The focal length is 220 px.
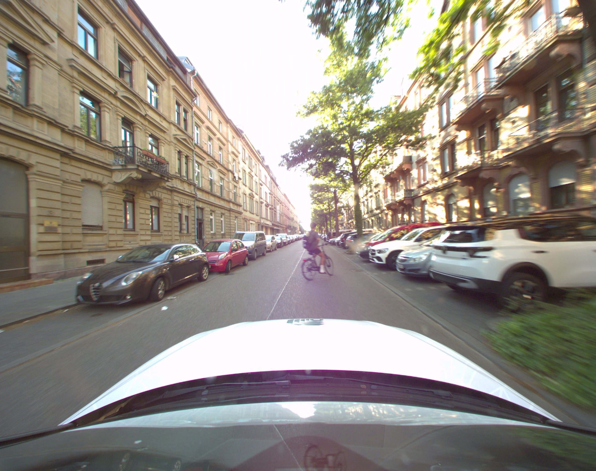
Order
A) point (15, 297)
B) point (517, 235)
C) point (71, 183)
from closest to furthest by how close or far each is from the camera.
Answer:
point (517, 235) < point (15, 297) < point (71, 183)

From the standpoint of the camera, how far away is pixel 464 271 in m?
4.21

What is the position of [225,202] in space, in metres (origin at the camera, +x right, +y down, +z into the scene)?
(-8.35, -3.45, 24.29)

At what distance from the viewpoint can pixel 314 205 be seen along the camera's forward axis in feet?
186

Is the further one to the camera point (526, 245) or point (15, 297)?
point (15, 297)

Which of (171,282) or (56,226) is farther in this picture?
(56,226)

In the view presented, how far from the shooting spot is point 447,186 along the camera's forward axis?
55.7 feet

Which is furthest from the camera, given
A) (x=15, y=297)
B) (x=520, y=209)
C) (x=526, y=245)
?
(x=520, y=209)

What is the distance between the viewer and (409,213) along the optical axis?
2445 cm

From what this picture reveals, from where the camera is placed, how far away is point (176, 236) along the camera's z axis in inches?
596

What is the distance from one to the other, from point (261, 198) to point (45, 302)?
37.3m

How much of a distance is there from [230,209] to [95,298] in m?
21.0

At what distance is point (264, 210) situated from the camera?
43846 millimetres

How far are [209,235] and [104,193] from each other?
33.5 ft

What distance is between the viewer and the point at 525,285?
12.5 feet

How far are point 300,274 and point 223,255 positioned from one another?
14.3 ft

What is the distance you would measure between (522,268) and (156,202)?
16.6m

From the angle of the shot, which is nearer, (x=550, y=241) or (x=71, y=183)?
(x=550, y=241)

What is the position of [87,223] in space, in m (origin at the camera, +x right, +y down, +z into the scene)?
(-9.22, -0.47, 9.56)

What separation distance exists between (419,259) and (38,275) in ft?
40.8

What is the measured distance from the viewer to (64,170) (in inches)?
337

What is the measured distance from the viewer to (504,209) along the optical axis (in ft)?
40.2

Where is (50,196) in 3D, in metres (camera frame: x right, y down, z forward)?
(-8.93, -1.32, 7.89)
